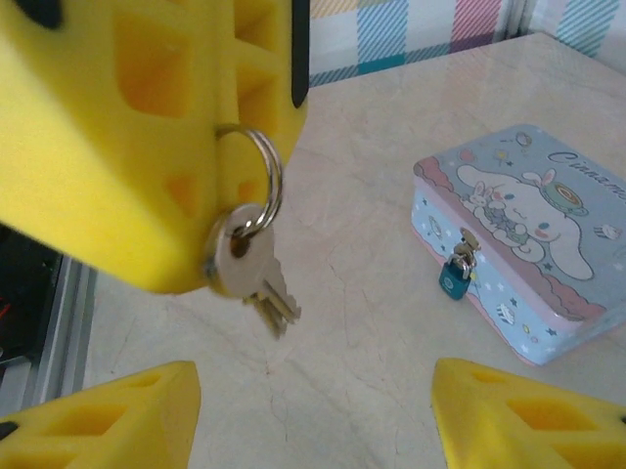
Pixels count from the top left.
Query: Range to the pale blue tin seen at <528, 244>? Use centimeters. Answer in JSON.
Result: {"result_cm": 26.4}
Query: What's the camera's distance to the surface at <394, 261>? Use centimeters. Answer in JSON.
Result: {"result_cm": 35.9}
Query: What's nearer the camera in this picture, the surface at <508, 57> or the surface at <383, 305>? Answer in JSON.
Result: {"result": "surface at <383, 305>"}
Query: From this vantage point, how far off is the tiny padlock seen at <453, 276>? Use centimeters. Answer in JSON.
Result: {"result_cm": 31.1}
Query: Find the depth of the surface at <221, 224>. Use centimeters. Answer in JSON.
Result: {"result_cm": 5.2}
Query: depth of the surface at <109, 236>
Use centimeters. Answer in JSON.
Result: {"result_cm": 4.8}
